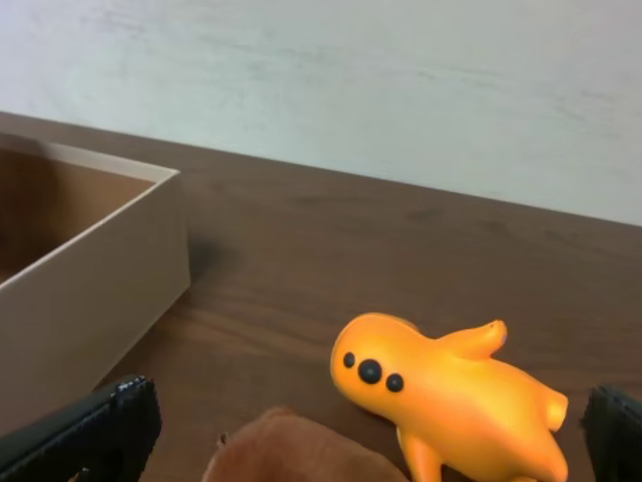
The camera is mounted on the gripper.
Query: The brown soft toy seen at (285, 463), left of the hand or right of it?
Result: Left.
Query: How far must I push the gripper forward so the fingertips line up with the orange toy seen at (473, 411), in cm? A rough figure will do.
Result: 11 cm.
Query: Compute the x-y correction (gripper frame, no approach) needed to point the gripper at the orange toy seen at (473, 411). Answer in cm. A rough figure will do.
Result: 5 cm right / 10 cm down.
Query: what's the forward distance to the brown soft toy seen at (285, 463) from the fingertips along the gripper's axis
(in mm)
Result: 66 mm.
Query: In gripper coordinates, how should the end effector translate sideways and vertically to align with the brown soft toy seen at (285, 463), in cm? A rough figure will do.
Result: 4 cm left / 9 cm down.
